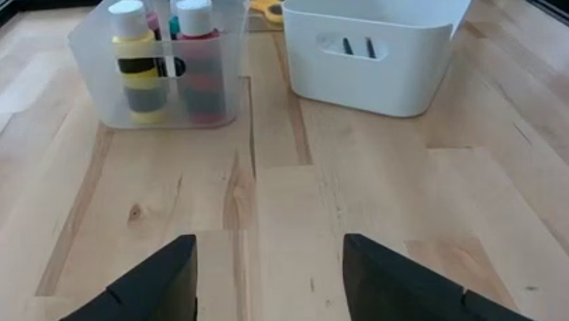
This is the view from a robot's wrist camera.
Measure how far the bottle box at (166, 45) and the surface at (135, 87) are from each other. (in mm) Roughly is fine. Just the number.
46
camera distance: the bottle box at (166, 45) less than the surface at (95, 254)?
no
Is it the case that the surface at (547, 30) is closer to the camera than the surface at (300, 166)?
no
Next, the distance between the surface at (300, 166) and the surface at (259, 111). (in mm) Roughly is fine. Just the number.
89
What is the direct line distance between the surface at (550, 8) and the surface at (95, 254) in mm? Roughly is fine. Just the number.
585
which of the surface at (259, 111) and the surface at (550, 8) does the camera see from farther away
surface at (550, 8)
